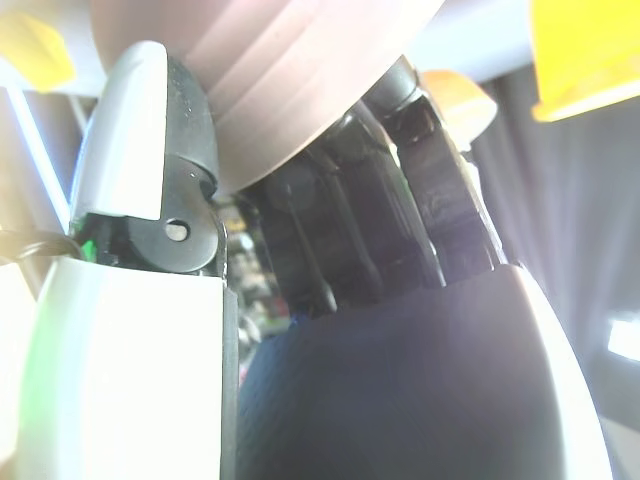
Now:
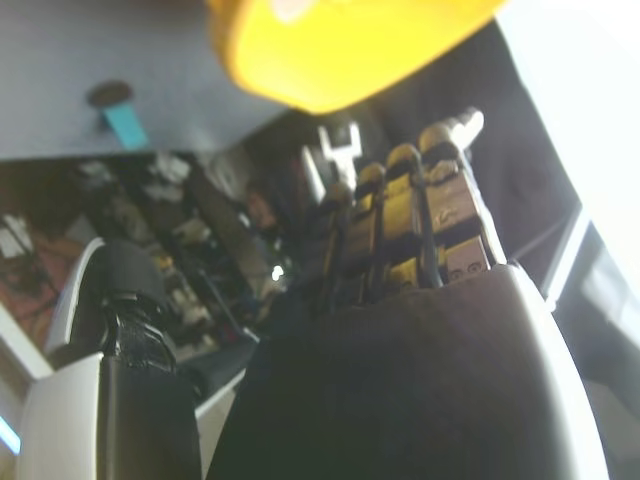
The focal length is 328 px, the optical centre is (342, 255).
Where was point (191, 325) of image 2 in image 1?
[247, 290]
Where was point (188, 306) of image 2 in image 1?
[248, 271]
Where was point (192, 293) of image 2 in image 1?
[255, 260]
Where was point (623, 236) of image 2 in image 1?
out of view
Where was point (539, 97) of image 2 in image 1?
out of view
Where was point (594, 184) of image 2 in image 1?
out of view
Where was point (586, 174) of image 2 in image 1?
out of view
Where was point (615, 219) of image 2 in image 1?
out of view
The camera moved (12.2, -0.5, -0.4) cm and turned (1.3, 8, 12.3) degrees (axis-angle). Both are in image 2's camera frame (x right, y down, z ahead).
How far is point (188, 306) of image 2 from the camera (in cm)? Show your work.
In image 1: (248, 271)
Lens distortion: small
Without the rotation = (248, 271) rotated by (-1.3, -8, -12.3) degrees = (203, 305)
Disparity in x = 203 - 188 = 15 px
Pixels from centre = 203 - 342 = -139 px
Depth = (focal length * move right - pixels from centre * move ahead) / disparity = (328 * 12.2 - (-139) * (-0.4)) / 15 = (4001.6 - 55.6) / 15 = 3946 / 15 = 263.1 cm
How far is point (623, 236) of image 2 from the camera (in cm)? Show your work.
In image 1: out of view, so can't triangulate
Depth ≈ 52.6 cm
